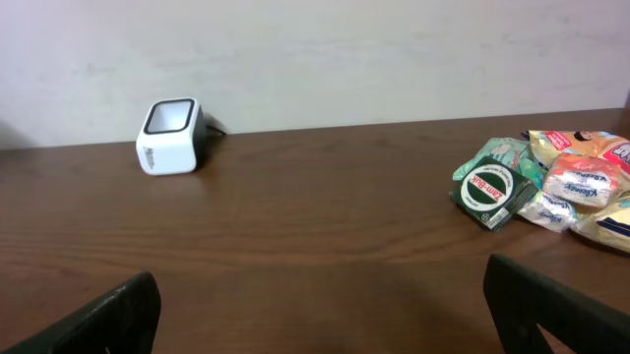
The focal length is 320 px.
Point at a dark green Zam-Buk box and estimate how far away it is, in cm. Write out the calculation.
Position in the image: (493, 192)
Endpoints: (470, 170), (515, 212)
Size in pixels = √((515 − 470)² + (212 − 170)²) = 62 px
True size ≈ 6.3 cm
Depth = focal length × true size / size in pixels = 320 × 6.3 / 62 = 32.5 cm
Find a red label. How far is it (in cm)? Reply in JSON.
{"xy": [558, 141], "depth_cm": 36.8}
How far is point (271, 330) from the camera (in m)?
0.263
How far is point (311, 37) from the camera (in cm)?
52.9
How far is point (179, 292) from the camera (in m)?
0.305
